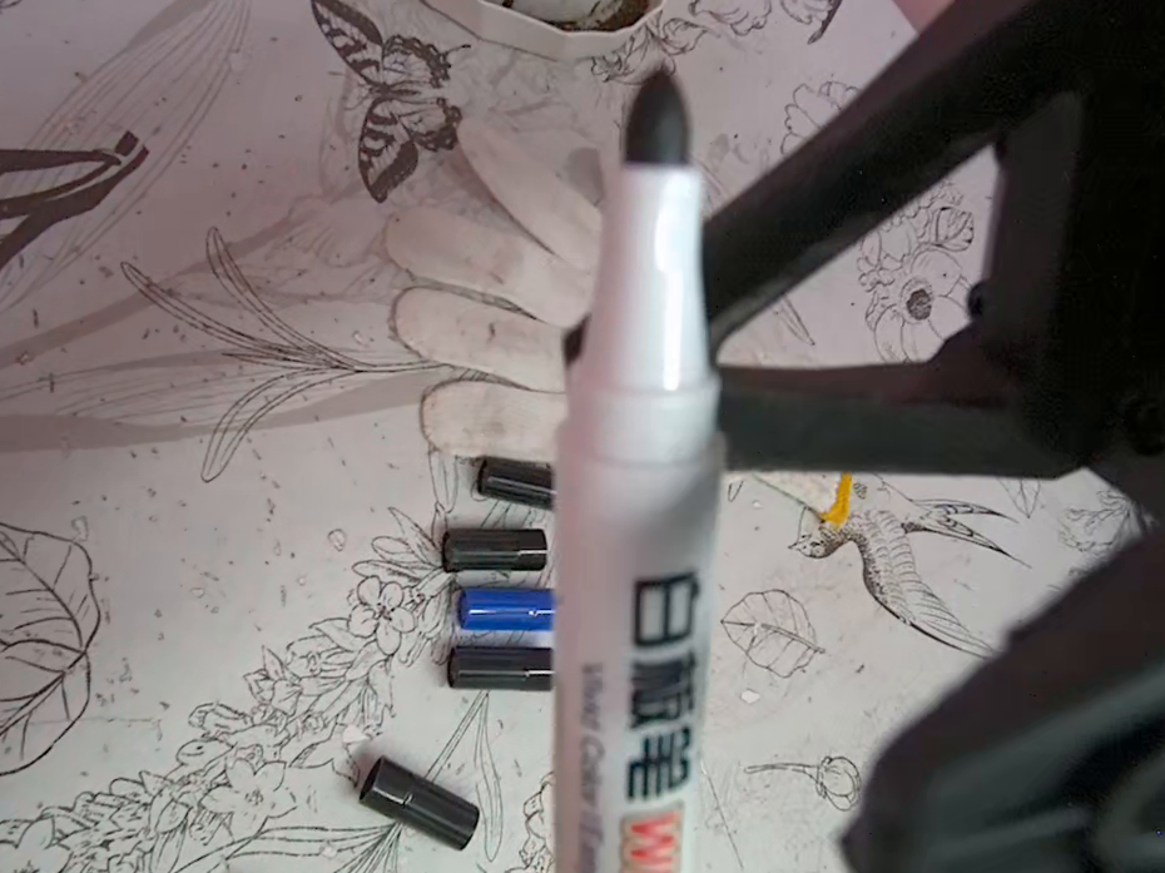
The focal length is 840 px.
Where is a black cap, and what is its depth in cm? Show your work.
Position in the image: (424, 805)
Edges: (365, 777), (473, 831)
Apparent size = sqrt((473 - 365)^2 + (831 - 777)^2) = 121 px
Physical size: about 3.6 cm
Depth = focal length * physical size / apparent size = 840 * 3.6 / 121 = 25.0 cm
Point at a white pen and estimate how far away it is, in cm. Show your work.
Position in the image: (640, 425)
Edges: (555, 659), (706, 666)
Apparent size = sqrt((706 - 555)^2 + (666 - 659)^2) = 151 px
Physical size: about 1.2 cm
Depth = focal length * physical size / apparent size = 840 * 1.2 / 151 = 6.7 cm
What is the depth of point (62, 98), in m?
0.275
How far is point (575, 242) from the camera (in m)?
0.349
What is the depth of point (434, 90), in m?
0.346
